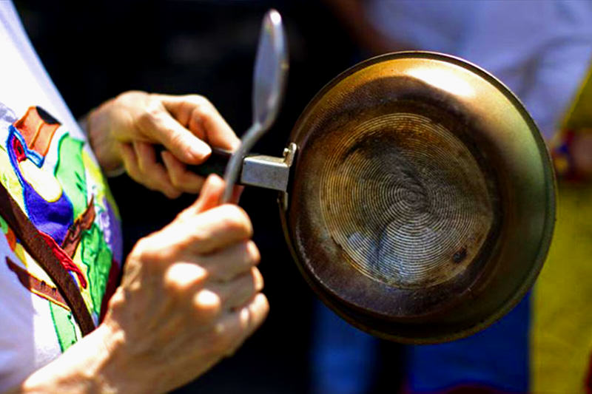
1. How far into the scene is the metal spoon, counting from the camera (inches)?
35 inches
